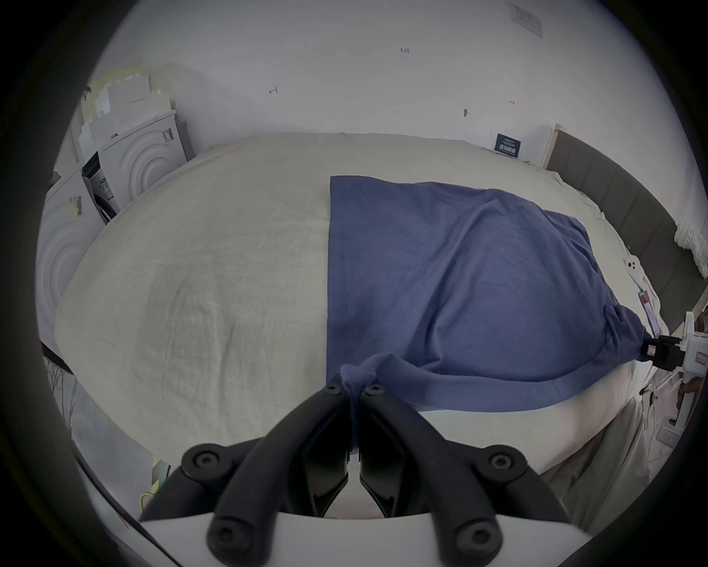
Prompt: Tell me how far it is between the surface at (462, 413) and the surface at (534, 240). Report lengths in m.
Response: Roughly 0.352 m in a straight line.

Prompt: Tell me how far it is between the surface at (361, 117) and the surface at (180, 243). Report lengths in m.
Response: Roughly 1.002 m in a straight line.

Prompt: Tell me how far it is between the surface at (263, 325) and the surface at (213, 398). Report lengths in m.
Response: Roughly 0.094 m in a straight line.

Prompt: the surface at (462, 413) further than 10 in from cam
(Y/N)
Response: N

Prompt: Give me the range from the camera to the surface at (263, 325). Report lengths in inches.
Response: Approximately 8.1 in.

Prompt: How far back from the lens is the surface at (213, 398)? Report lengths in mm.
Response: It's roughly 152 mm from the lens.

